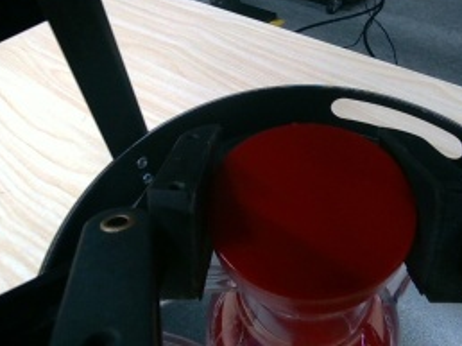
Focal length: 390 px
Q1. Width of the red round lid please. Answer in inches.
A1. 1.6

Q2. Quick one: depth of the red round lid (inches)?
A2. 3.1

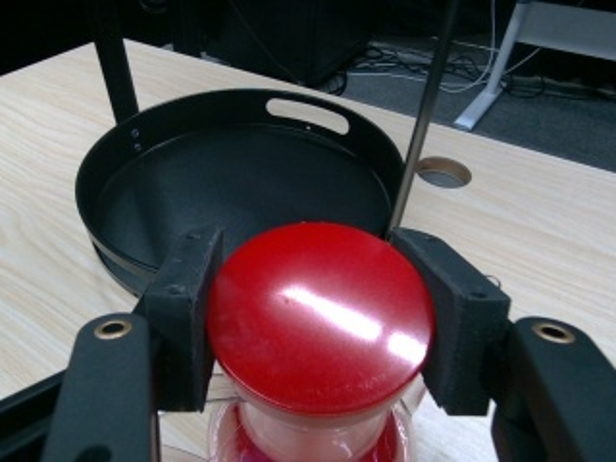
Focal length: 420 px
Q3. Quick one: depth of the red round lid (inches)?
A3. 3.1

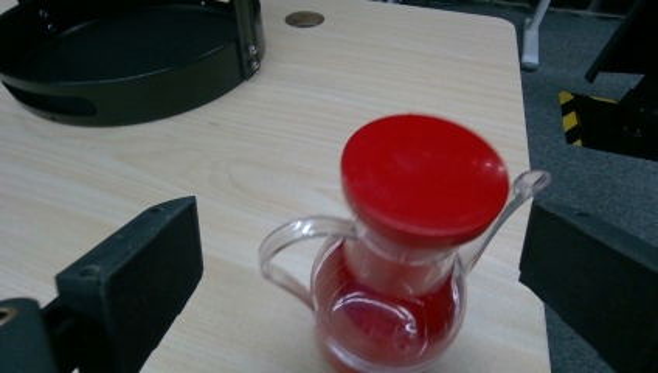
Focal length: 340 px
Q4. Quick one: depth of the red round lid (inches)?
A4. 3.4

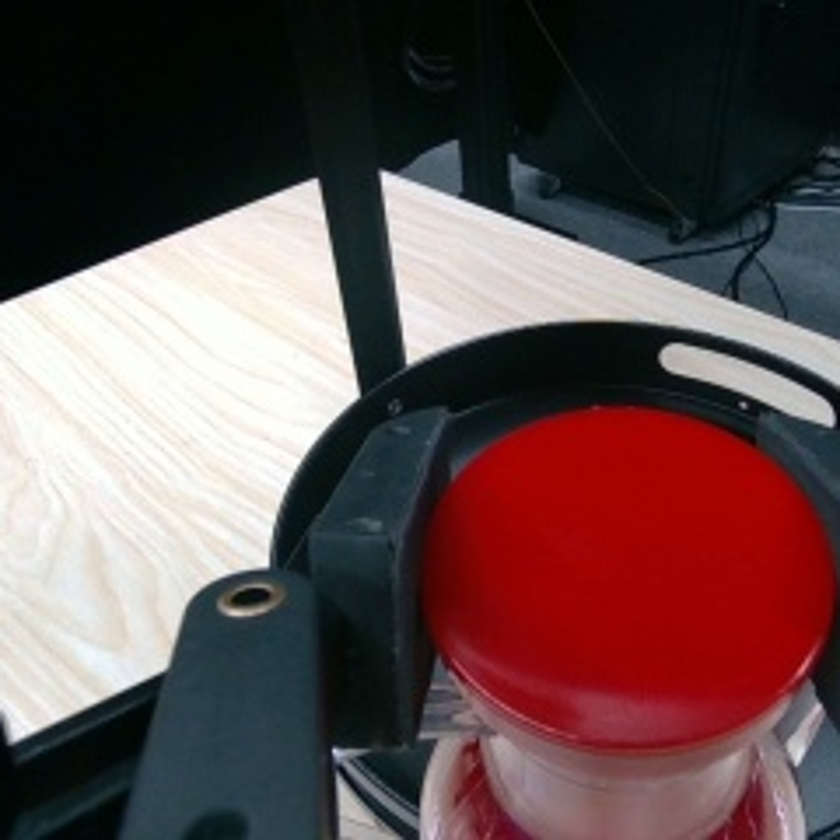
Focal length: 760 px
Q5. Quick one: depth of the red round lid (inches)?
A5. 3.1

